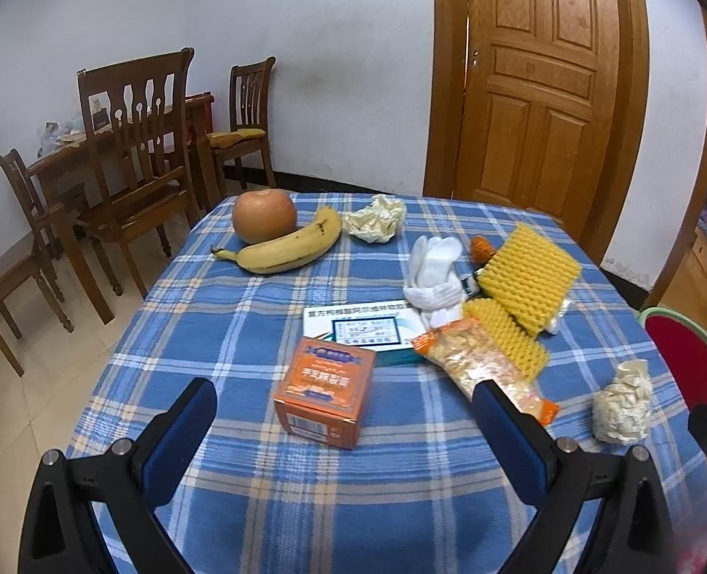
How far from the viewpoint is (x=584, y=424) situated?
16.1 cm

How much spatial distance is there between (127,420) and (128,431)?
1.1 centimetres

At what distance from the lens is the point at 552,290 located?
21.9 centimetres

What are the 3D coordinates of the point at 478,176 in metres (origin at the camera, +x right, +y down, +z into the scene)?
(0.681, -0.604, 1.482)

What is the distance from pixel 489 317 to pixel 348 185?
5.272 feet

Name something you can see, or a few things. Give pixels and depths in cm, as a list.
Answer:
- apple (265, 214): 30.2 cm
- orange box (324, 392): 14.6 cm
- snack packet (484, 367): 17.6 cm
- white-and-teal medicine box (360, 330): 21.5 cm
- banana (288, 249): 28.3 cm
- blue plaid table (350, 486): 14.4 cm

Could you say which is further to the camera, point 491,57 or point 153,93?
point 491,57

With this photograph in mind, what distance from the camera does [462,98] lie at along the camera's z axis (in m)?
1.26

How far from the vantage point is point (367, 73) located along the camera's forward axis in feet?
4.07

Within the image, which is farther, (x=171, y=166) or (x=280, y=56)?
(x=280, y=56)

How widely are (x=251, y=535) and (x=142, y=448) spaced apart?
0.352ft

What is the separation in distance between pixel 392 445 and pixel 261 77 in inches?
74.62

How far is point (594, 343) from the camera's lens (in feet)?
0.73

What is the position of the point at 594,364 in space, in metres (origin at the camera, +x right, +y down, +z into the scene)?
(0.218, 0.068, 0.204)

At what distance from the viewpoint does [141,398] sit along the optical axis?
174mm

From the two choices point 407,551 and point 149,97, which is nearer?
point 407,551

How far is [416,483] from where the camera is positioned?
0.14 m

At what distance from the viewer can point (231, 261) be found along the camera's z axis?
12.25 inches
